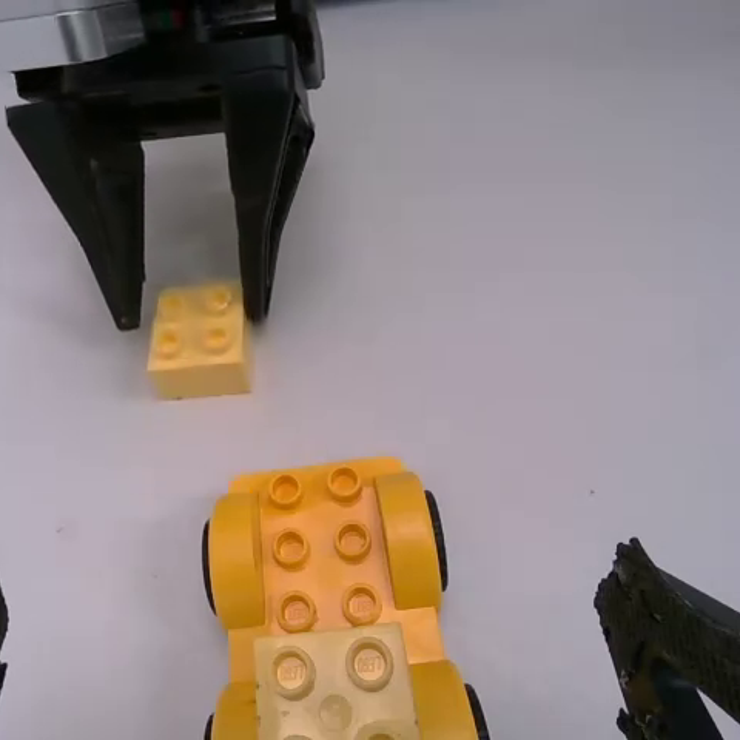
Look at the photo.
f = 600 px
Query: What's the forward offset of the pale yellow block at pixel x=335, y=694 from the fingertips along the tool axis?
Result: 0.4 inches
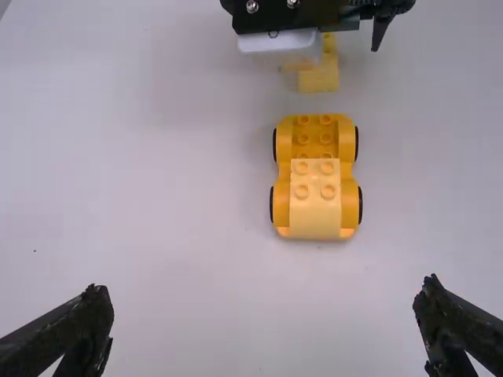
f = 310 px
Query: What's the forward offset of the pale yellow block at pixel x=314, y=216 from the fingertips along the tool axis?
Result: 3.8 inches
